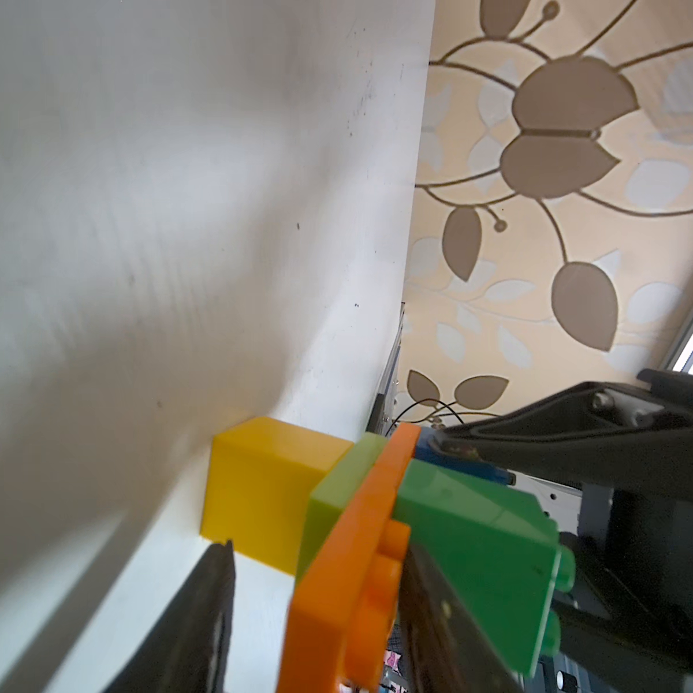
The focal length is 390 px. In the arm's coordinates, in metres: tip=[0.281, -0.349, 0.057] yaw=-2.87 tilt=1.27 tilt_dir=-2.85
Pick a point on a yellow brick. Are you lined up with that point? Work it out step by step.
Yellow brick: at (262, 492)
Where the gripper would land if lowered straight down: (298, 558)
Offset right in the picture ≈ 0.016 m (measured in the arm's xy plane; from this camera angle, the point appears left of the landing spot)
Offset up in the picture ≈ 0.000 m
Picture right, in the arm's axes = (cos(yaw), sin(yaw)) = (cos(-2.87), sin(-2.87)) = (-0.963, -0.268)
Picture up, in the arm's axes = (-sin(yaw), cos(yaw)) = (0.268, -0.963)
Move = offset right · picture right + offset up · picture up = 0.016 · (-0.963, -0.268) + 0.000 · (0.268, -0.963) = (-0.015, -0.004) m
Goal = tip + move = (0.281, -0.349) + (-0.015, -0.004) = (0.266, -0.353) m
Distance to move = √((-0.015)² + (-0.004)²) = 0.016 m
Lined up (within 0.02 m)? 0.016 < 0.02, so yes
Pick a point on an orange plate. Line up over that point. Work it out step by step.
Orange plate: at (333, 599)
Where the gripper would land if lowered straight down: (298, 558)
Offset right in the picture ≈ -0.019 m (measured in the arm's xy plane; from this camera angle, the point appears right of the landing spot)
Offset up in the picture ≈ 0.019 m (measured in the arm's xy plane; from this camera angle, the point appears below the landing spot)
Picture right, in the arm's axes = (cos(yaw), sin(yaw)) = (cos(-2.87), sin(-2.87)) = (-0.963, -0.268)
Picture up, in the arm's axes = (-sin(yaw), cos(yaw)) = (0.268, -0.963)
Move = offset right · picture right + offset up · picture up = -0.019 · (-0.963, -0.268) + 0.019 · (0.268, -0.963) = (0.023, -0.013) m
Goal = tip + move = (0.281, -0.349) + (0.023, -0.013) = (0.304, -0.362) m
Distance to move = √(0.023² + (-0.013)²) = 0.026 m
Lined up before the move (within 0.02 m)? 0.026 ≥ 0.02, so no
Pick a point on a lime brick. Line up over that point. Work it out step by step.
Lime brick: at (340, 479)
Where the gripper would land if lowered straight down: (298, 558)
Offset right in the picture ≈ 0.020 m
Offset up in the picture ≈ 0.008 m
Picture right, in the arm's axes = (cos(yaw), sin(yaw)) = (cos(-2.87), sin(-2.87)) = (-0.963, -0.268)
Picture up, in the arm's axes = (-sin(yaw), cos(yaw)) = (0.268, -0.963)
Move = offset right · picture right + offset up · picture up = 0.020 · (-0.963, -0.268) + 0.008 · (0.268, -0.963) = (-0.017, -0.013) m
Goal = tip + move = (0.281, -0.349) + (-0.017, -0.013) = (0.264, -0.362) m
Distance to move = √((-0.017)² + (-0.013)²) = 0.021 m
Lined up before the move (within 0.02 m)? 0.021 ≥ 0.02, so no
